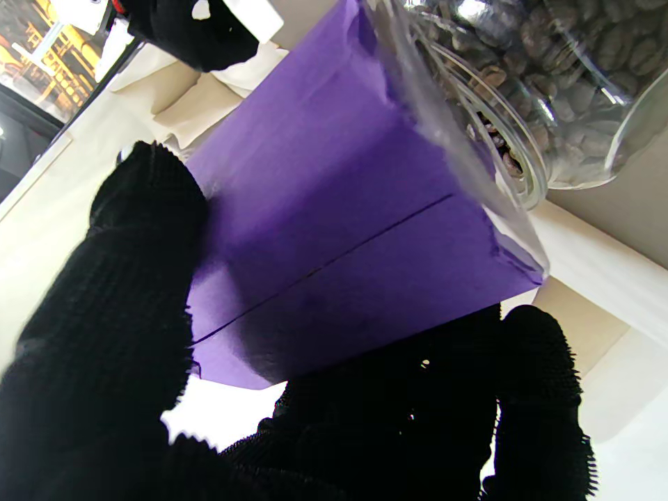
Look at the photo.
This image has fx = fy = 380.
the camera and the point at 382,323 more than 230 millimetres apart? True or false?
false
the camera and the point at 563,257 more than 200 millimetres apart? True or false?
true
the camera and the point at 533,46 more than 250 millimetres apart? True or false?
false
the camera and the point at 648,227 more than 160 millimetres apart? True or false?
true
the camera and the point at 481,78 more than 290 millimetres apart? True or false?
false
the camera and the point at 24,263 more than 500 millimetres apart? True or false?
true
